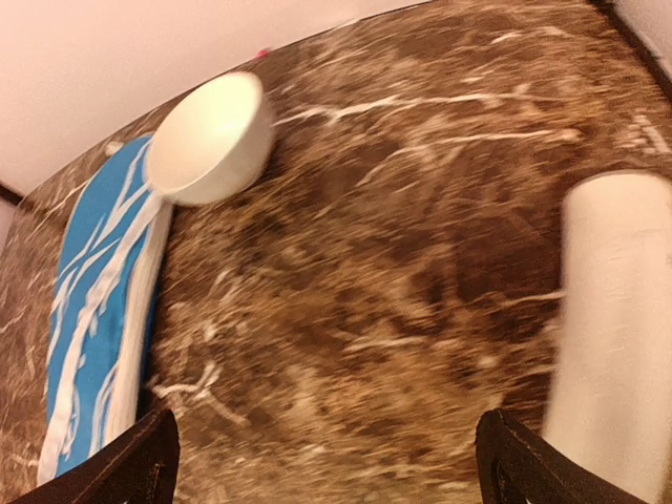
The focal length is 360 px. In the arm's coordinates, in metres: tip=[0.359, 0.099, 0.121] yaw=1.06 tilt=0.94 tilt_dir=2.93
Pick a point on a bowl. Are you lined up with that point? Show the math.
Bowl: pixel (211, 146)
Spot straight below the gripper: (401, 421)
Gap right in the picture ~ -0.144 m
Gap up in the picture ~ 0.223 m
Picture right, in the arm's axes = (cos(yaw), sin(yaw)) = (cos(1.06), sin(1.06)) = (0.489, 0.872)
Picture up, in the arm's axes = (-sin(yaw), cos(yaw)) = (-0.872, 0.489)
Move = gap right * picture right + gap up * picture up = -0.144 * (0.489, 0.872) + 0.223 * (-0.872, 0.489) = (-0.265, -0.017) m
Target = tip + move = (0.359, 0.099) + (-0.265, -0.017) = (0.094, 0.082) m
Length of the move = sqrt((-0.265)**2 + (-0.017)**2) = 0.266 m
Lined up (within 0.02 m)? 0.266 >= 0.02, so no
